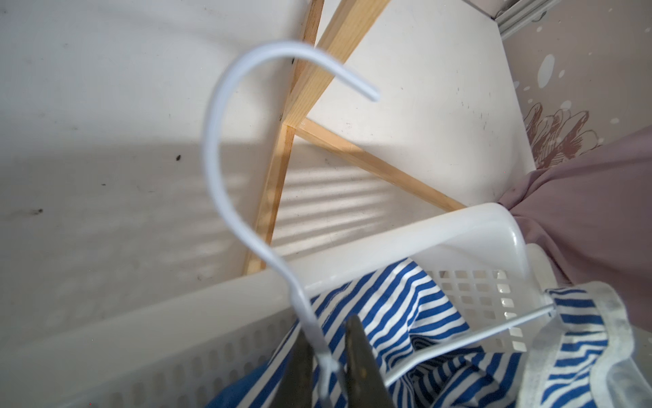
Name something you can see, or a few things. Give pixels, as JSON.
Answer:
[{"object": "white wire hanger", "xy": [211, 151]}]

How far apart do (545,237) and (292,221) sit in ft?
1.12

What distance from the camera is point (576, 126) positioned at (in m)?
0.50

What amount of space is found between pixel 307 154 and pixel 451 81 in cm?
31.9

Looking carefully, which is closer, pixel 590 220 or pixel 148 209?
pixel 148 209

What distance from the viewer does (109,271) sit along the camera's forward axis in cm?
13.4

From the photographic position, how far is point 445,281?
0.669 ft

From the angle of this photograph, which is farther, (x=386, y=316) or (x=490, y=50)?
(x=490, y=50)

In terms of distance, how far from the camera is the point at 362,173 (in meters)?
0.24

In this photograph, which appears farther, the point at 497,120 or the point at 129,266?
the point at 497,120

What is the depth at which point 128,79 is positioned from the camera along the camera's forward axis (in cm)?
15.3

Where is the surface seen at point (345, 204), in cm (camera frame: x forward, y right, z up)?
(22.5, 2.1, -0.5)

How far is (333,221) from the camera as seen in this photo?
214 mm

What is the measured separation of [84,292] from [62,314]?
0.040 feet

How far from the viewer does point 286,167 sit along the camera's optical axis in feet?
0.59

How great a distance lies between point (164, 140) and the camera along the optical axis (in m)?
0.16

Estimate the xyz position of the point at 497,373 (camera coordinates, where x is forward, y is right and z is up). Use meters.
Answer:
(0.157, 0.119, -0.112)

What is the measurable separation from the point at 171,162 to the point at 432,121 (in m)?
0.32
